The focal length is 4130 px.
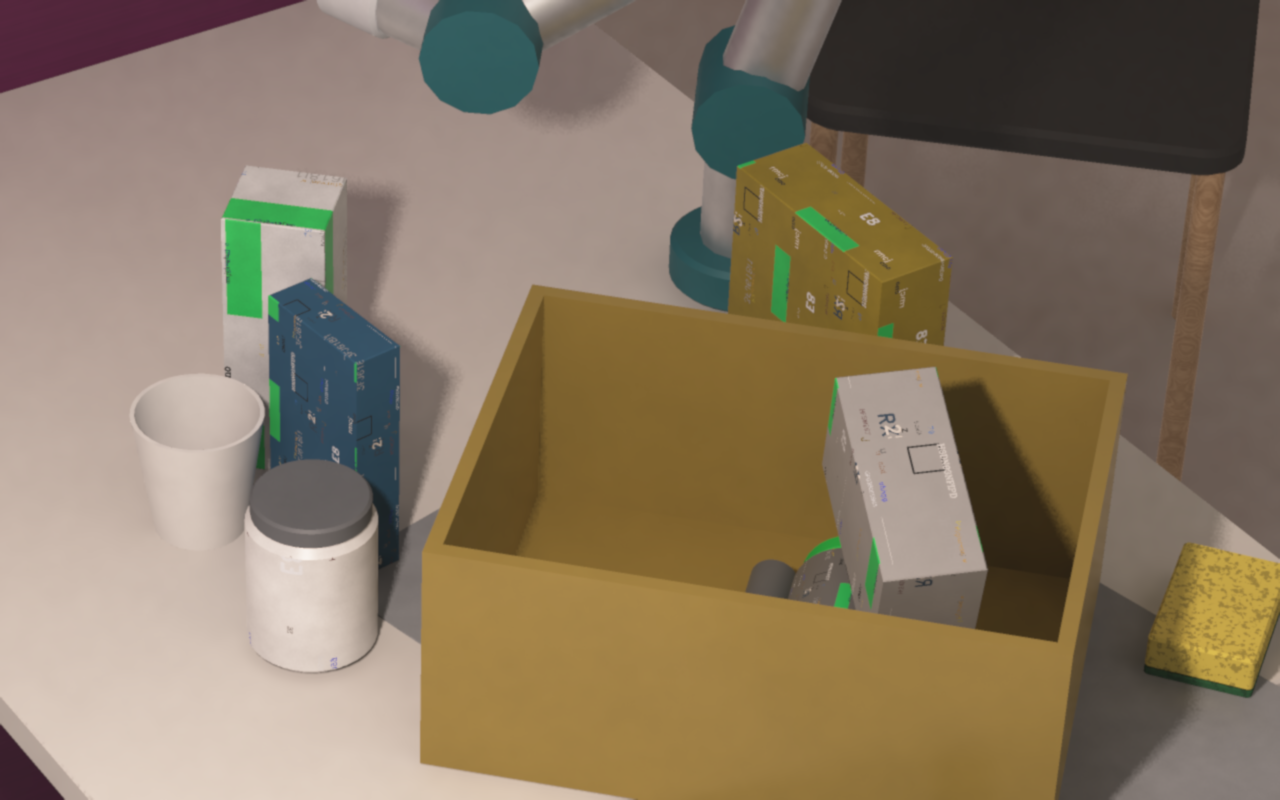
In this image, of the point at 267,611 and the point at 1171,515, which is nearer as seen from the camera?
the point at 267,611

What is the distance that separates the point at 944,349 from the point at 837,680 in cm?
30.1

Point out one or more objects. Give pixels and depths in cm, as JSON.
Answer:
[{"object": "box", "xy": [336, 395], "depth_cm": 270.0}]

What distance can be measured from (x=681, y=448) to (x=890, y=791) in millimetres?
347

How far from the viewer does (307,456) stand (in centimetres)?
276.0

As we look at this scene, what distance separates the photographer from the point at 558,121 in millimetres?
3251

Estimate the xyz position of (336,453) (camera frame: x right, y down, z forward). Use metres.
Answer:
(-0.200, 0.035, 2.728)

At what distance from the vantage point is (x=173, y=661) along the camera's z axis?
2695 mm

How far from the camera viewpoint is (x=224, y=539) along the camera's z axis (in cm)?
279.2

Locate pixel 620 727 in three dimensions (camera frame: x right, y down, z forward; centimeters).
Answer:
(-1.2, 20.4, 257.0)

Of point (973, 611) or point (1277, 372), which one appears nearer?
point (973, 611)

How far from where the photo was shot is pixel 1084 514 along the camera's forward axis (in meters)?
2.579

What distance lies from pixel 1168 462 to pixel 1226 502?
12.1 centimetres

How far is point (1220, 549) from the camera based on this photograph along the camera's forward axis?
2.782m

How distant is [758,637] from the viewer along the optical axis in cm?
250.6

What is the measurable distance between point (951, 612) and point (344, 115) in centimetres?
88.3

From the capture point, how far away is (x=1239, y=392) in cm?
446.4

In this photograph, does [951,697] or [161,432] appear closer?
[951,697]
